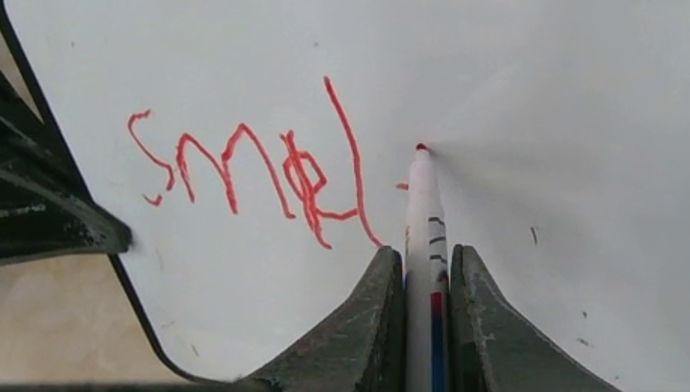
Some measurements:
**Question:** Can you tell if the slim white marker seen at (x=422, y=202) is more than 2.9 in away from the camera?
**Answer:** Yes

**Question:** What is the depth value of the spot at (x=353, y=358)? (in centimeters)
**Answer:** 8.3

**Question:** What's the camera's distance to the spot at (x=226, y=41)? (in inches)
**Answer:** 8.2

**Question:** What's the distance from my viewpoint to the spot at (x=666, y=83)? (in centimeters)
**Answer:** 15.3

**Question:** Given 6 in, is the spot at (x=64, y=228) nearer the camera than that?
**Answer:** No

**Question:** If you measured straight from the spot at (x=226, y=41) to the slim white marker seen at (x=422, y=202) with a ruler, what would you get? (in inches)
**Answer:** 3.4

